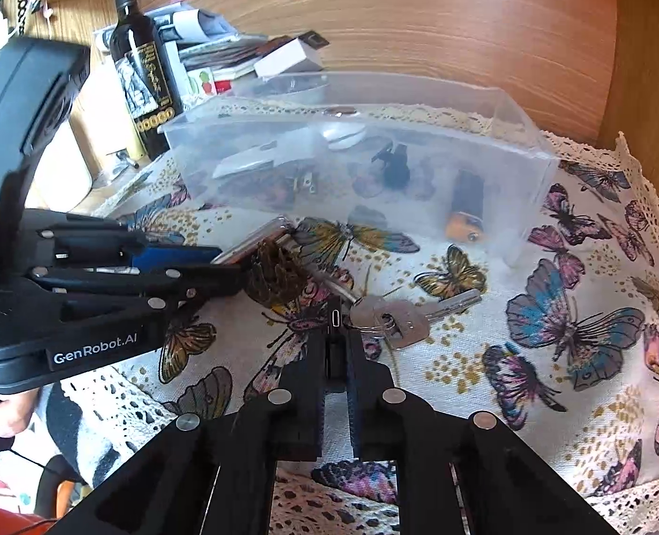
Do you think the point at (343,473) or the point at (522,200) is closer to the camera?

The point at (343,473)

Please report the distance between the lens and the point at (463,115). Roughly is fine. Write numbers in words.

Twenty-nine centimetres

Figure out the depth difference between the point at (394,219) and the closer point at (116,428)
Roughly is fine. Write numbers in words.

Seven centimetres

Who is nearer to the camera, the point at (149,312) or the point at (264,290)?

The point at (149,312)

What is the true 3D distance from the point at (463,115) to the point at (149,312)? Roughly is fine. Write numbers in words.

Thirty-six centimetres

